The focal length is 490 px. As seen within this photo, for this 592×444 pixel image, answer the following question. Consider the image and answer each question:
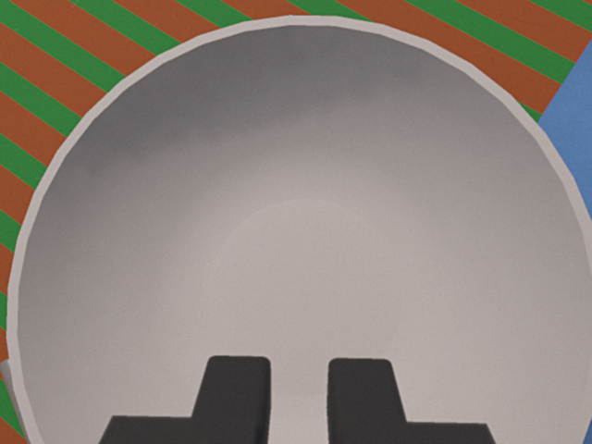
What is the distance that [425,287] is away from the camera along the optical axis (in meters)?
0.16

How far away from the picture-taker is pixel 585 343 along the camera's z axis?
118 millimetres

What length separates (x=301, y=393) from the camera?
159mm

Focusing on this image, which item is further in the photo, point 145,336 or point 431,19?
point 431,19

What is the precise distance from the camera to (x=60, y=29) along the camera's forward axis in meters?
0.20

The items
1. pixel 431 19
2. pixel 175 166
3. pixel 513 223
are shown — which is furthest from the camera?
pixel 431 19

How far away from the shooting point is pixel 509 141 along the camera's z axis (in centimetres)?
13.4

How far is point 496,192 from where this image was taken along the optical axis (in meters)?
0.14

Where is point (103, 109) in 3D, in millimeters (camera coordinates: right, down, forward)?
(-55, -32, 141)

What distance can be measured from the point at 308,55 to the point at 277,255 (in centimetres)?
6.6

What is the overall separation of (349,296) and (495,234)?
0.05 m

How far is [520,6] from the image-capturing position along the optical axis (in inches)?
7.15

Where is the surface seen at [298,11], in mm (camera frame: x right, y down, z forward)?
(1, -82, 191)

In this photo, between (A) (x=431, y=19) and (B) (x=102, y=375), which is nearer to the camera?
(B) (x=102, y=375)

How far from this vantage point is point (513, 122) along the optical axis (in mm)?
130

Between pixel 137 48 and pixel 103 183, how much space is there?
72 mm

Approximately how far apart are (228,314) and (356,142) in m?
0.07
